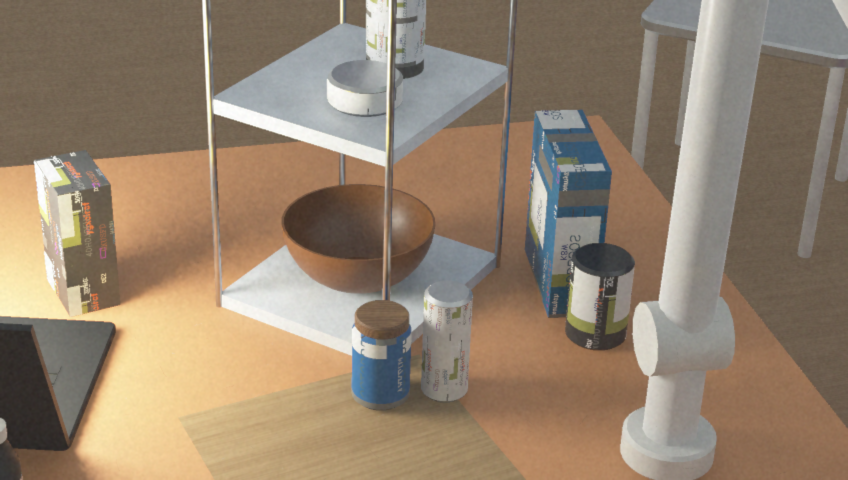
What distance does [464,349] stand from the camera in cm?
171.8

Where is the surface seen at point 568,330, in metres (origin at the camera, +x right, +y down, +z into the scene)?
(0.173, 0.108, 1.857)

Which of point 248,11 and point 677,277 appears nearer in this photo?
point 677,277

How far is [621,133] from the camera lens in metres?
3.731

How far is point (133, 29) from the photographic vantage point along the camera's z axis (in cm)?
418.2

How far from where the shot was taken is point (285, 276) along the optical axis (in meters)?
1.936

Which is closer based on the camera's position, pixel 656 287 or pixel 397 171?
pixel 656 287

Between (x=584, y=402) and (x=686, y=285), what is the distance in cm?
27.4

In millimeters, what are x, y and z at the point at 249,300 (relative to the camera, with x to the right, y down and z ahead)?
(-212, 73, 1887)

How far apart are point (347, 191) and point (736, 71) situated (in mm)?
696

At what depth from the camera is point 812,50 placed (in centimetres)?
303.9

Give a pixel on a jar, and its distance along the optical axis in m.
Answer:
(381, 355), 1.687 m

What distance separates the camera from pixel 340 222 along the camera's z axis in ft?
6.525

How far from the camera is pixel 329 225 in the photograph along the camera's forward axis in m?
1.983

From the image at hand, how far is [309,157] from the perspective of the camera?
225.0 cm

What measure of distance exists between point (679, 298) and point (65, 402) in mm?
679

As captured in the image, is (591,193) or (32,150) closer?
(591,193)

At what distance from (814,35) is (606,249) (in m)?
1.449

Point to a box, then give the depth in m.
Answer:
(563,200), 1.821 m
